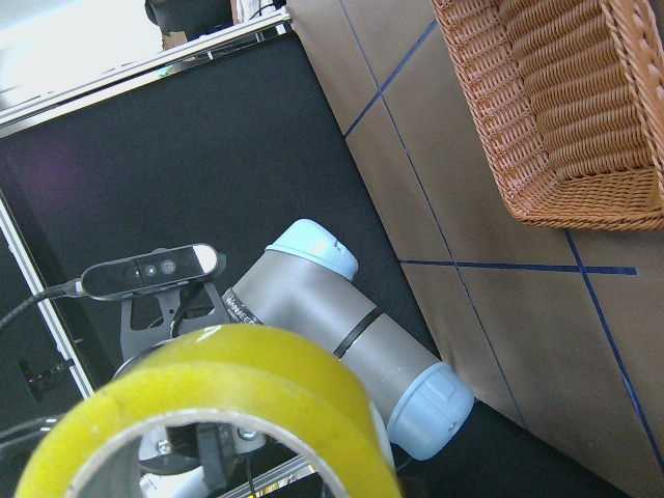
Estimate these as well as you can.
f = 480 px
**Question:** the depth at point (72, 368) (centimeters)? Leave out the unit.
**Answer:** 122.9

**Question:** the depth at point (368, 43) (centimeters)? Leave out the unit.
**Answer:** 95.1

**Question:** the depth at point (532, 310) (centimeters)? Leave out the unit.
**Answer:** 79.2

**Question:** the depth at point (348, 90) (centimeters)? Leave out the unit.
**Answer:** 118.3

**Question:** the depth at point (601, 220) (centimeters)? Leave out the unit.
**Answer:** 46.1

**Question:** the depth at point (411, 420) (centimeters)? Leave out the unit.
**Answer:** 42.2

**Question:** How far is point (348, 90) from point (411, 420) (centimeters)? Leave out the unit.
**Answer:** 93.3

